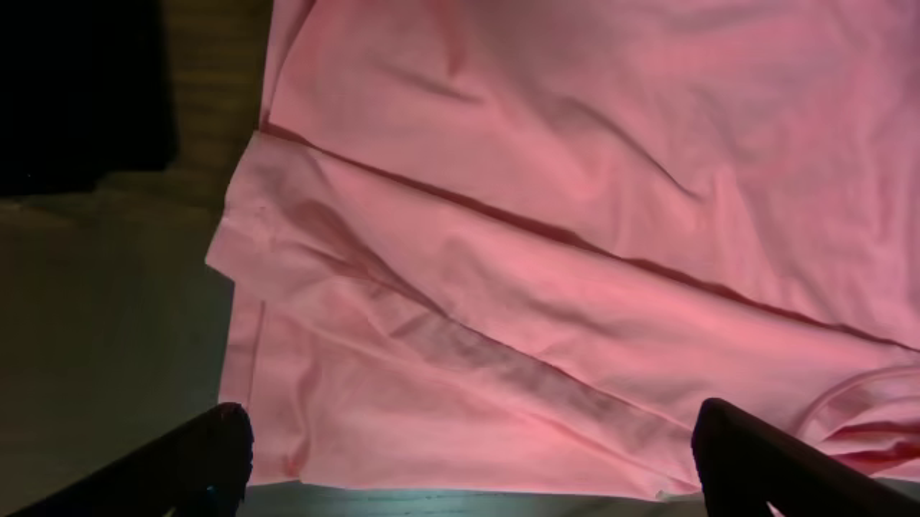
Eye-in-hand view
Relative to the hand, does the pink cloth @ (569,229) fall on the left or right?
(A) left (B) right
(B) right
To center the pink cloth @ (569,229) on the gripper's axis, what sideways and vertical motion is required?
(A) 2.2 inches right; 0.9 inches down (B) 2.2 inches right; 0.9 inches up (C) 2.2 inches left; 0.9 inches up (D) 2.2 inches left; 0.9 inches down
(A) 2.2 inches right; 0.9 inches down
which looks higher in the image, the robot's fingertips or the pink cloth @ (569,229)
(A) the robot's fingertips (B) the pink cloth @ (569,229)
(B) the pink cloth @ (569,229)
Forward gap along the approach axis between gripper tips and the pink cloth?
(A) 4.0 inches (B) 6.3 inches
(B) 6.3 inches
